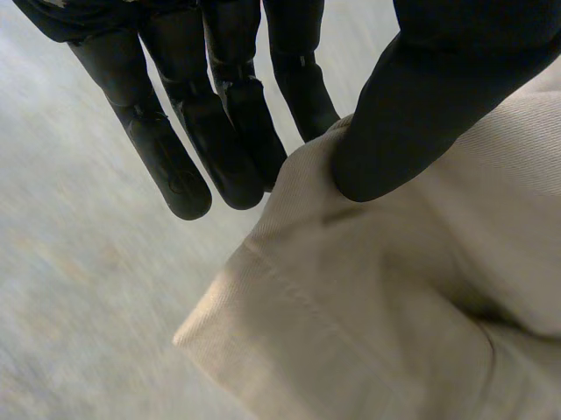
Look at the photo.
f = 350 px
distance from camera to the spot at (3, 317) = 20.8in
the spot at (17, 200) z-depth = 21.9in
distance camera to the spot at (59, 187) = 22.7in
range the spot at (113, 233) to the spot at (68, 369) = 8.9in
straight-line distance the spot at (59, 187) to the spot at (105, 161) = 3.4in
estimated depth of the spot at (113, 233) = 23.2in
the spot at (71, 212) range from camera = 22.7in
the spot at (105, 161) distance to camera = 23.7in
